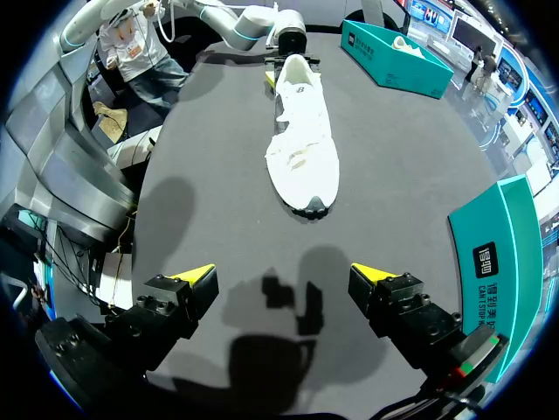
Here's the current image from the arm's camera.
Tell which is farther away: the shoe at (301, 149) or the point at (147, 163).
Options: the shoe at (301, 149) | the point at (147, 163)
the point at (147, 163)
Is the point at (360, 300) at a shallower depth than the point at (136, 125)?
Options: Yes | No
Yes
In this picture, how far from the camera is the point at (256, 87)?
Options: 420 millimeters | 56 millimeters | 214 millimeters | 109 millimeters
420 millimeters
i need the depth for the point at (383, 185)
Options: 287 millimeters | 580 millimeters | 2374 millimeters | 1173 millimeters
287 millimeters
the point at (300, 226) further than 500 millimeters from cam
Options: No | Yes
No
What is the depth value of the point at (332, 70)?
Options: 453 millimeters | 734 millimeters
453 millimeters
